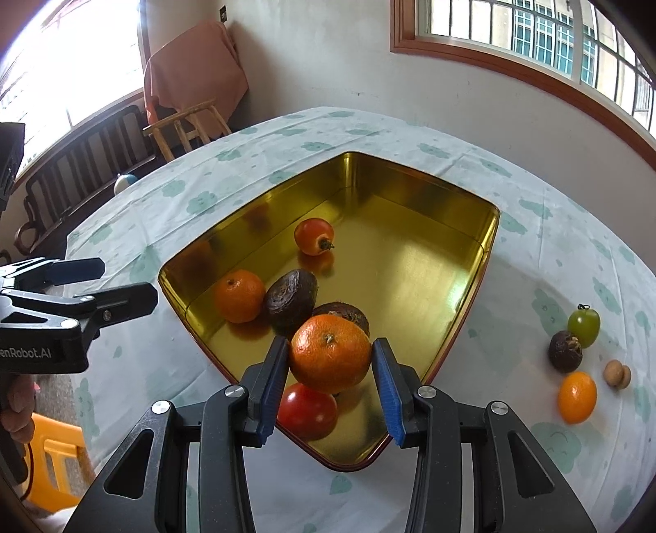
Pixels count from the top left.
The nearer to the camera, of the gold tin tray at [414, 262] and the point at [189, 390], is the point at [189, 390].
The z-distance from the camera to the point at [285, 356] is 103 mm.
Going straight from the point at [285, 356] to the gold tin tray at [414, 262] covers 144 mm.
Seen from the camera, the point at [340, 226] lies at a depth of 237 mm.
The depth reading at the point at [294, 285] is 154 mm.
